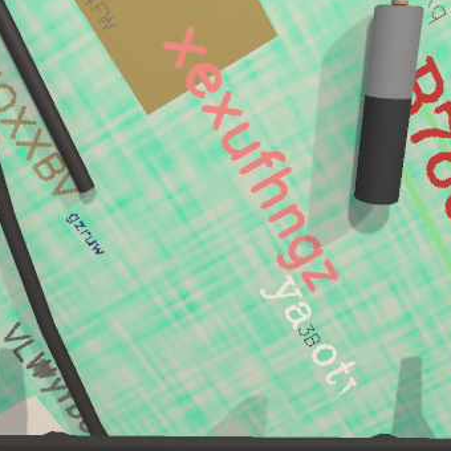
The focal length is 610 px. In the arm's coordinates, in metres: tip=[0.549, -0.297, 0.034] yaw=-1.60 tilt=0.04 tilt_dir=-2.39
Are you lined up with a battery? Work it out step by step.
Battery: pixel (387, 101)
Where the gripper would land: (219, 271)
Error right in the image ≈ 0.037 m
Error up in the image ≈ 0.045 m
Image right, in the arm's axes = (cos(yaw), sin(yaw)) = (cos(-1.60), sin(-1.60)) = (-0.029, -1.000)
Image up, in the arm's axes = (-sin(yaw), cos(yaw)) = (1.000, -0.029)
Move = error right × image right + error up × image up = 0.037 × (-0.029, -1.000) + 0.045 × (1.000, -0.029) = (0.044, -0.038) m
Goal = tip + move = (0.549, -0.297) + (0.044, -0.038) = (0.593, -0.335) m
Distance to move = √(0.044² + (-0.038)²) = 0.058 m
Lined up (within 0.02 m)? 0.058 ≥ 0.02, so no
